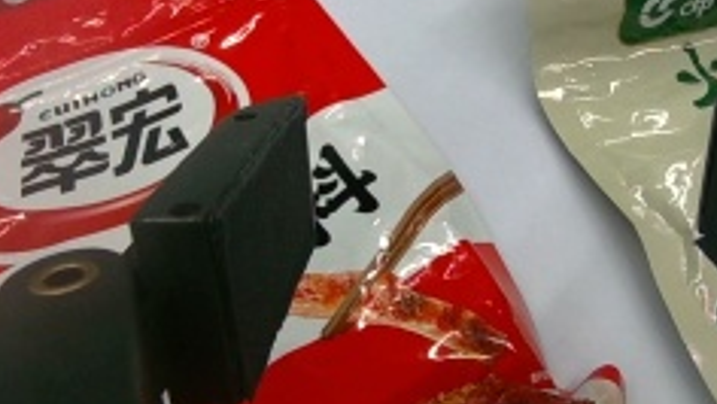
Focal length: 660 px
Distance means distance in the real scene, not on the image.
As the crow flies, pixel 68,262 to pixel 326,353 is 7.5 centimetres.
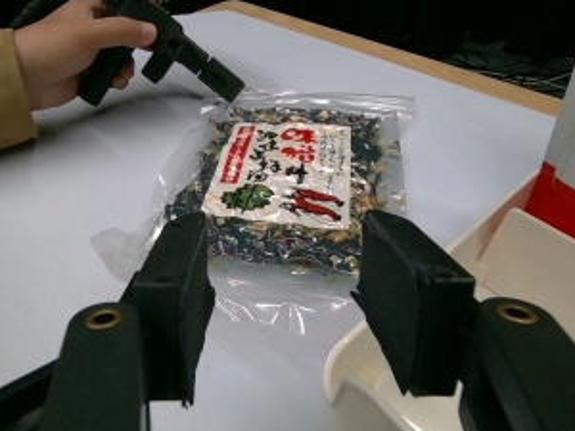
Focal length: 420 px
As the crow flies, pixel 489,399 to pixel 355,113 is 32.8 centimetres.
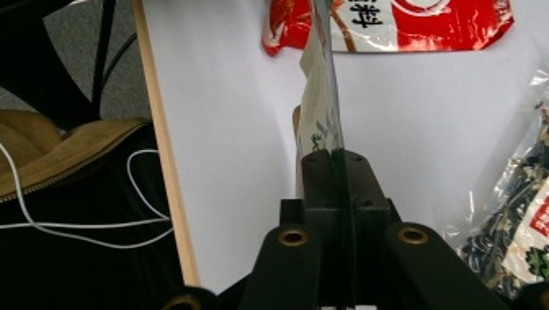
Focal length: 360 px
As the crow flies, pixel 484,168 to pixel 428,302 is 24.7 centimetres.
